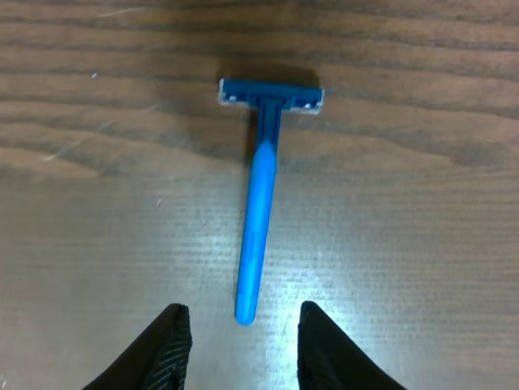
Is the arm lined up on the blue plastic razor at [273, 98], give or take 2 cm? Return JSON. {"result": false}
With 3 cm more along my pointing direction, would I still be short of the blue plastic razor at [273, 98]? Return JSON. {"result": true}
